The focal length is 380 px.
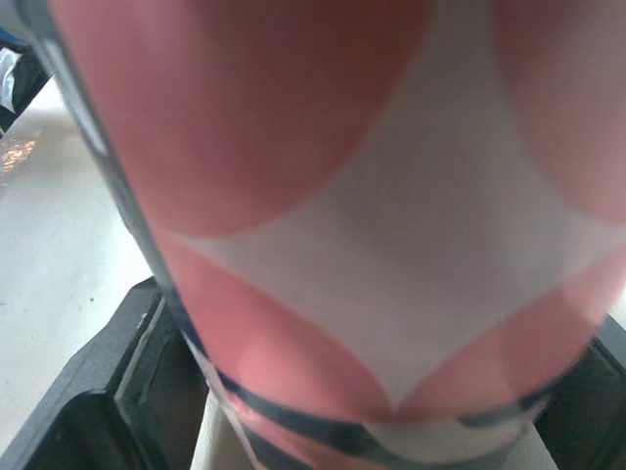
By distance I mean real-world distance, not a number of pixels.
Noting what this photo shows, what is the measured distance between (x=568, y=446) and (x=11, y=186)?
22.0 cm

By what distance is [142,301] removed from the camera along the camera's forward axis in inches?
2.65

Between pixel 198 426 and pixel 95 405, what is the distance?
0.079 feet

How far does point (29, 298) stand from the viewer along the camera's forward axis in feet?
0.383

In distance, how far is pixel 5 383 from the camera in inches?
3.79

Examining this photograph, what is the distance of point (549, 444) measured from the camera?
2.71 inches

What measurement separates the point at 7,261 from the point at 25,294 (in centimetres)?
2.2

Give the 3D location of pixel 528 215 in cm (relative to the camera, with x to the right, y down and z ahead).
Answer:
(2.4, -0.3, 4.2)

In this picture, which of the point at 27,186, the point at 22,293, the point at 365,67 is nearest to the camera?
the point at 365,67

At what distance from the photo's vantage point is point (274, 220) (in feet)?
0.134

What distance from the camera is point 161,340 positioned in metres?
0.062

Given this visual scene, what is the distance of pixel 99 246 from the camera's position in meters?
0.134

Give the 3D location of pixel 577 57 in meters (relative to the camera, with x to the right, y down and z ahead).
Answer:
(0.024, -0.017, 0.034)

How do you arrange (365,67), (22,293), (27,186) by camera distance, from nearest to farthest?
(365,67), (22,293), (27,186)

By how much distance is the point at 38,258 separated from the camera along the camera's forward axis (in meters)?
0.130

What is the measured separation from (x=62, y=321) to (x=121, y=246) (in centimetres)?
3.3

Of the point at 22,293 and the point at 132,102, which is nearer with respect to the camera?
the point at 132,102

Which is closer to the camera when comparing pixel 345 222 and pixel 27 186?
pixel 345 222

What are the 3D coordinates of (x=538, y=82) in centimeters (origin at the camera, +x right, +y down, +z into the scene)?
(2.1, -1.5, 3.5)

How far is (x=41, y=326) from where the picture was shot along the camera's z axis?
0.109 meters

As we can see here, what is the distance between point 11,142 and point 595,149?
266 mm

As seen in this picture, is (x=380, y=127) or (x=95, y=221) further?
(x=95, y=221)

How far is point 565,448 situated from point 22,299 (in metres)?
0.144
